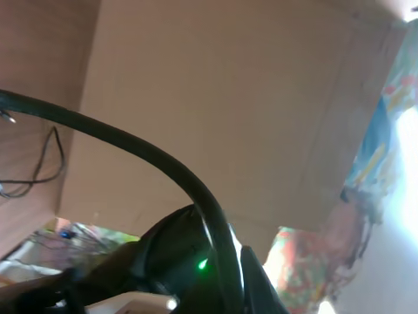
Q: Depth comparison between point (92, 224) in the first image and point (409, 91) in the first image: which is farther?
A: Point (409, 91) in the first image.
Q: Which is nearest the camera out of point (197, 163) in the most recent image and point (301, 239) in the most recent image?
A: Point (197, 163) in the most recent image.
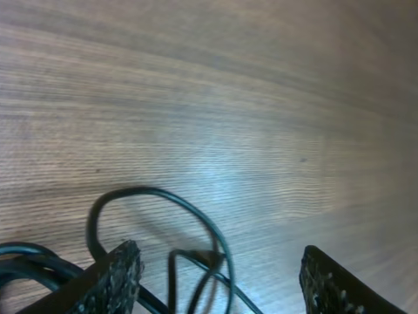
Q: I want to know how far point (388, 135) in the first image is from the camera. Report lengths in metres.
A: 2.23 m.
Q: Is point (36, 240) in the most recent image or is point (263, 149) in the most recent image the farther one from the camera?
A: Point (263, 149) in the most recent image.
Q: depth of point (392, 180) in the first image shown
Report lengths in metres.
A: 2.31 m.
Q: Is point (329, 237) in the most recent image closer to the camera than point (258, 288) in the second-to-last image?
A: No.
